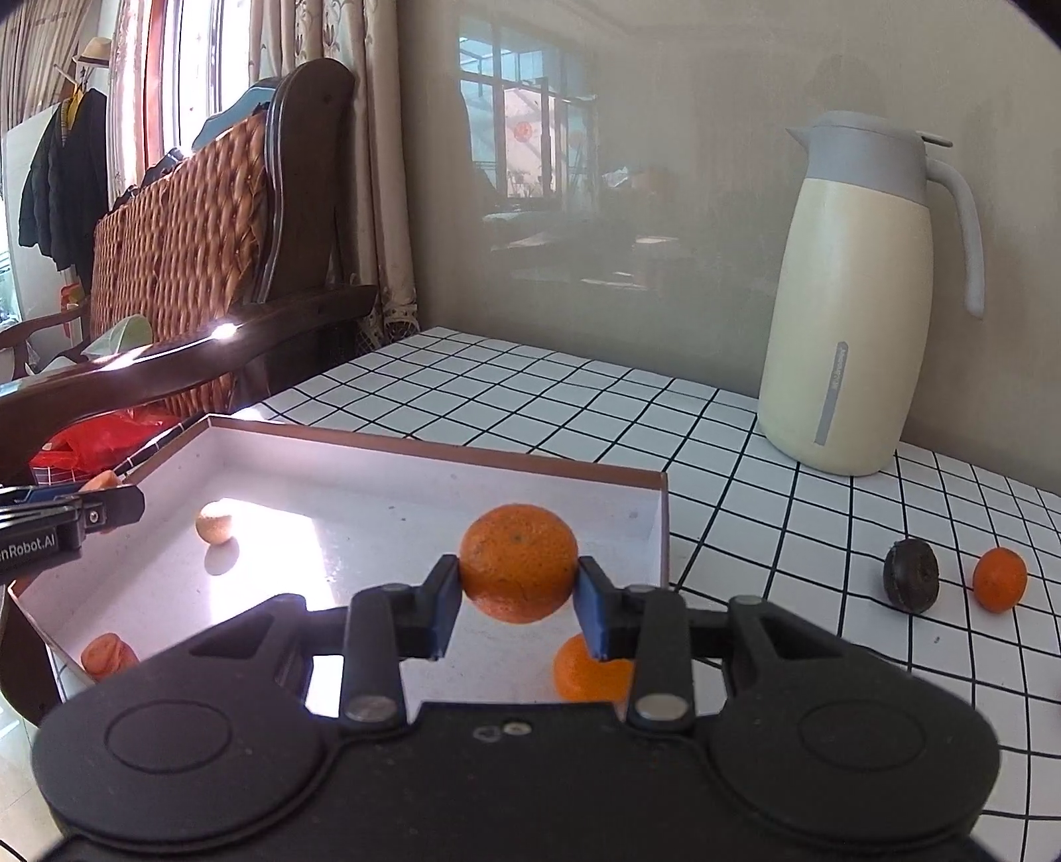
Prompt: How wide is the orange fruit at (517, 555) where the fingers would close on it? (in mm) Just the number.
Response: 32

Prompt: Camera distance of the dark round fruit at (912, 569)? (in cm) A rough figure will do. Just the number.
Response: 20

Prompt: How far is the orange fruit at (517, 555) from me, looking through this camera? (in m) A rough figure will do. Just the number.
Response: 0.13

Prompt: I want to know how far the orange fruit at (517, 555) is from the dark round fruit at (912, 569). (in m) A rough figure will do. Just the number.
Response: 0.23

